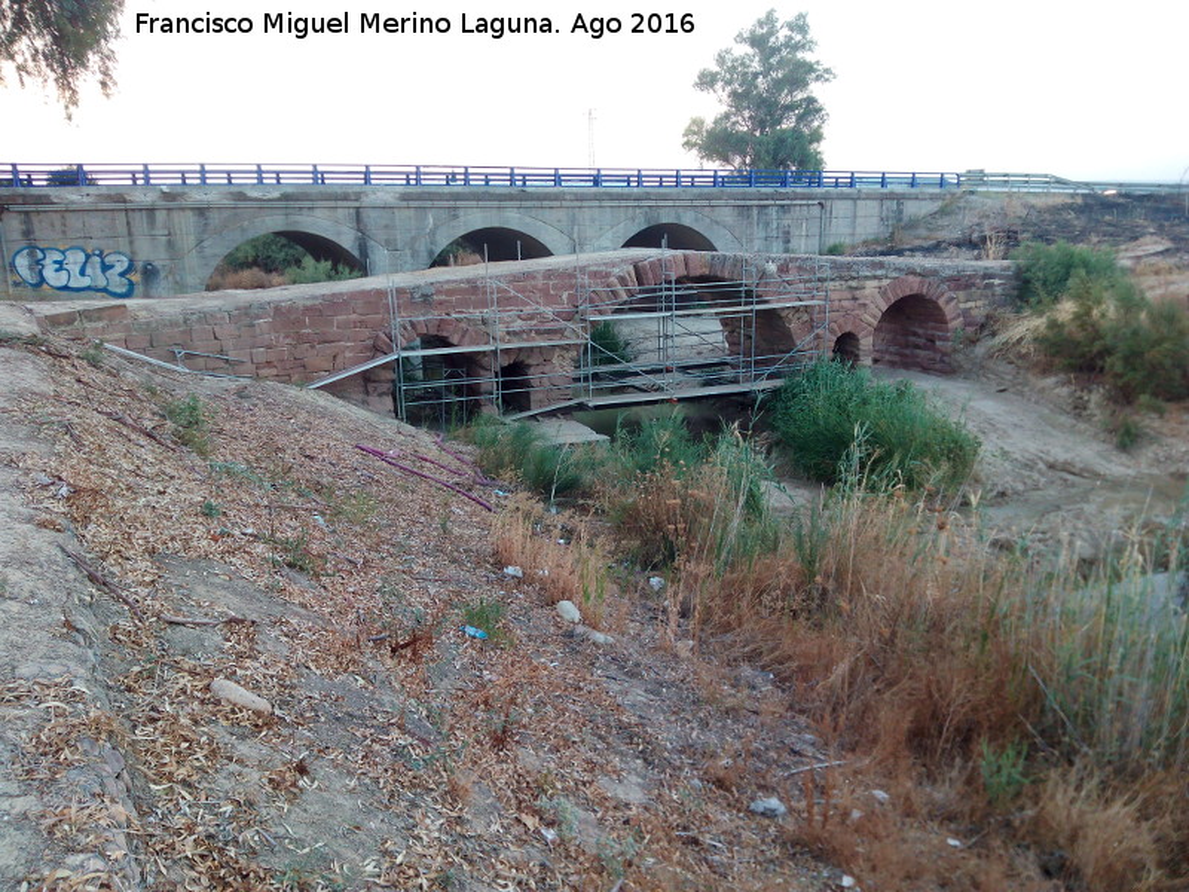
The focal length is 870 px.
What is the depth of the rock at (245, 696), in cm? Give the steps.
Endpoints: (210, 684), (272, 711)
Physical span ≈ 21.5 cm
Apparent span = √((272 − 210)² + (711 − 684)²) = 68 px
Depth = focal length × physical span / apparent span = 870 × 21.5 / 68 = 275.1 cm
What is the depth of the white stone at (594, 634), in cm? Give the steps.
Endpoints: (574, 627), (613, 643)
Physical span ≈ 22.7 cm
Apparent span = √((613 − 574)² + (643 − 627)²) = 42 px
Depth = focal length × physical span / apparent span = 870 × 22.7 / 42 = 470.2 cm
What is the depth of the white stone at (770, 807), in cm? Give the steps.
Endpoints: (749, 807), (786, 807)
Physical span ≈ 14.5 cm
Apparent span = 786 − 749 = 37 px
Depth = focal length × physical span / apparent span = 870 × 14.5 / 37 = 340.9 cm
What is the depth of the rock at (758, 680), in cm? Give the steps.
Endpoints: (737, 673), (774, 684)
Physical span ≈ 20.0 cm
Apparent span = √((774 − 737)² + (684 − 673)²) = 39 px
Depth = focal length × physical span / apparent span = 870 × 20.0 / 39 = 446.2 cm
